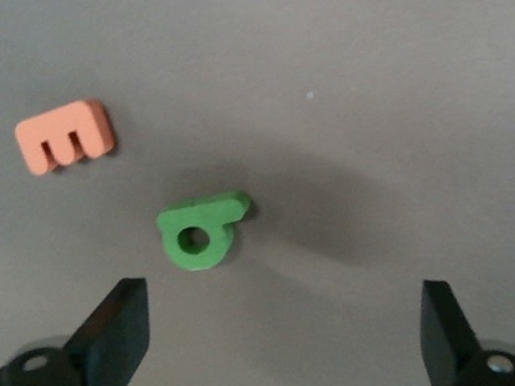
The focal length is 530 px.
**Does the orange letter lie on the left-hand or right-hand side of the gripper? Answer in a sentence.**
To bring the tool in line with the orange letter, nudge it left.

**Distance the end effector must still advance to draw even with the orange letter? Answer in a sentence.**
The forward offset of the orange letter from the gripper's fingertips along the tool axis is 2.6 cm.

